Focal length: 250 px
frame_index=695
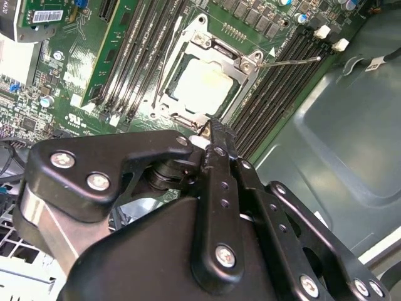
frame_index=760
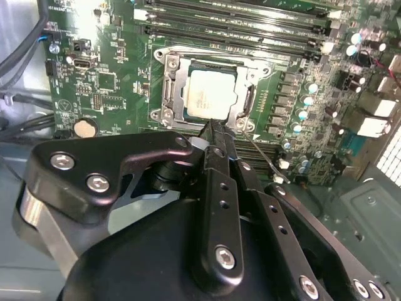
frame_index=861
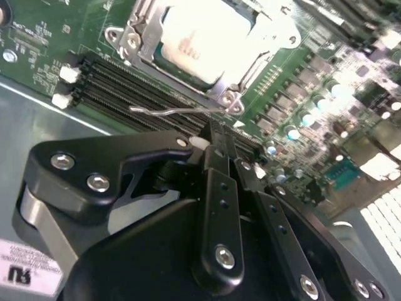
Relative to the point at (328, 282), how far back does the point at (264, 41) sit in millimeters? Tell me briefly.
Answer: Roughly 63 mm farther from the camera.
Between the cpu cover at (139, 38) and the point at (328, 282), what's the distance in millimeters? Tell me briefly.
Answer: About 150 mm.
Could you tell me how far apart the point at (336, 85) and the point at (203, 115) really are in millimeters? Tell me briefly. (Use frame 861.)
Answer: Approximately 90 mm.
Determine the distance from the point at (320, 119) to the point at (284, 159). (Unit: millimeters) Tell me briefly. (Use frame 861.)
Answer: 43 mm
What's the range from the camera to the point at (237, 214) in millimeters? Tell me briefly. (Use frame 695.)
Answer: I'd say 81 mm.
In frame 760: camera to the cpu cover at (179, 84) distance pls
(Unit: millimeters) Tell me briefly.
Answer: The cpu cover at (179, 84) sits about 218 mm away.
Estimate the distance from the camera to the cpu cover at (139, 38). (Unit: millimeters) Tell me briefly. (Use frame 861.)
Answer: Estimated at 146 mm.
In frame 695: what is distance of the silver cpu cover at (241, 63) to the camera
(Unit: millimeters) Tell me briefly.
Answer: Close to 214 mm.
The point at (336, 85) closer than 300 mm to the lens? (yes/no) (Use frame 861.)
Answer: Yes.
